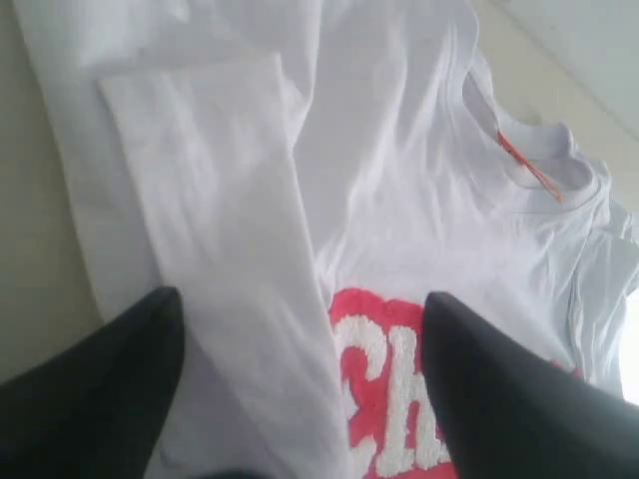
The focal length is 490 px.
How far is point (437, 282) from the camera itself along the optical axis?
0.819ft

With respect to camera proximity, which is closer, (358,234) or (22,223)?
(22,223)

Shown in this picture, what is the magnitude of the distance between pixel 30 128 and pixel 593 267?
1.247 ft

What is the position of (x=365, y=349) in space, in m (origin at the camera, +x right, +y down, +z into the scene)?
(0.020, 0.056, 0.207)

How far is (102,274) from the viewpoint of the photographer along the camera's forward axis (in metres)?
0.14

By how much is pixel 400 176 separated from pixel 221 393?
0.12m

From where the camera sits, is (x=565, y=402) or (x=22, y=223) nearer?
(x=565, y=402)

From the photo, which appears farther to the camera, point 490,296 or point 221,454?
point 490,296

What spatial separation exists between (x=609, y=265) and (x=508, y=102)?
0.16 metres

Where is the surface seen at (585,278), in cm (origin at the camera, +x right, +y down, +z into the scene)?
(20.2, 4.7, 37.3)

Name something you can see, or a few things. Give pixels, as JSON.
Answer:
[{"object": "orange neck tag", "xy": [529, 164]}]

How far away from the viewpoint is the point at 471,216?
0.880 feet

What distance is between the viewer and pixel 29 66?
131 mm

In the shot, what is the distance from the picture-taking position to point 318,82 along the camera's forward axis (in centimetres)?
19.3

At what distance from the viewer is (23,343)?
12.7 centimetres

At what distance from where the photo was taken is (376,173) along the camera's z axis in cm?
20.8

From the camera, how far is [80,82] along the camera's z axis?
133 mm

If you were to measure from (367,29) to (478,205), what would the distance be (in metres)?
0.12
